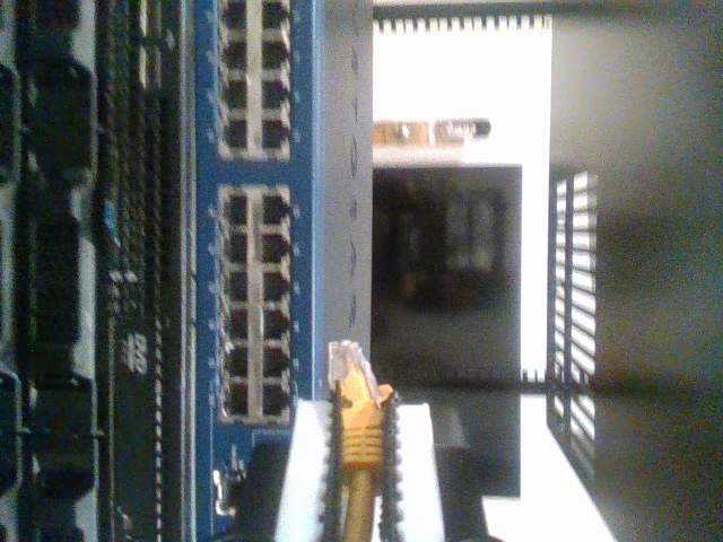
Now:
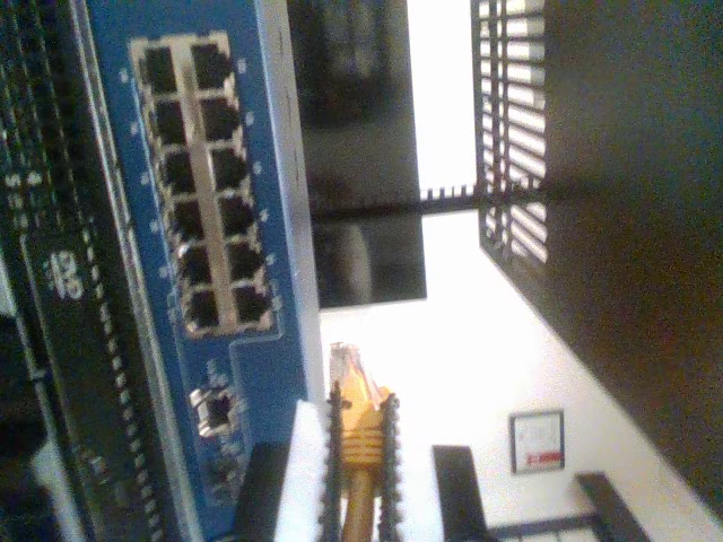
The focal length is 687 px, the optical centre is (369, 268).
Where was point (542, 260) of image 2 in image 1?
[593, 443]
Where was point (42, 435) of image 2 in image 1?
[87, 487]
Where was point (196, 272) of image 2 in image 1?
[236, 366]
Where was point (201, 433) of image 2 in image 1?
[217, 509]
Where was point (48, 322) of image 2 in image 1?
[116, 388]
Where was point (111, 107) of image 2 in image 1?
[198, 233]
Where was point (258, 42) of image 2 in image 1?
[310, 196]
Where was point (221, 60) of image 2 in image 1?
[283, 206]
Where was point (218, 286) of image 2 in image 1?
[252, 380]
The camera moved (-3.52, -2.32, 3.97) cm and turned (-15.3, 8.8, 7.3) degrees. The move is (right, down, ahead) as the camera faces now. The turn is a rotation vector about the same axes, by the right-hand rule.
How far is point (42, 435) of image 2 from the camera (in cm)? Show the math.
Same point in image 1: (87, 487)
Lens distortion: small
Without the rotation = (87, 487) rotated by (15.3, -8.8, -7.3) degrees = (-5, 346)
Parallax in y = 346 − 435 = -89 px
Pixels from centre = 346 − 268 = 78 px
Depth = (focal length × move down − pixels from centre × move ahead) ÷ parallax = (687 × (-2.32) − 78 × 3.97) ÷ (-89) = (-1593.84 − 309.66) ÷ (-89) = -1903.5 ÷ (-89) = 21.4 cm
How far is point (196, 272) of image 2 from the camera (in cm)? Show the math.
Same point in image 1: (236, 366)
Lens distortion: small
Without the rotation = (236, 366) rotated by (15.3, -8.8, -7.3) degrees = (125, 206)
Parallax in x = 125 − 196 = -71 px
Pixels from centre = 125 − 369 = -244 px
Depth = (focal length × move right − pixels from centre × move ahead) ÷ parallax = (687 × (-3.52) − (-244) × 3.97) ÷ (-71) = (-2418.24 − (-968.68)) ÷ (-71) = -1449.56 ÷ (-71) = 20.4 cm
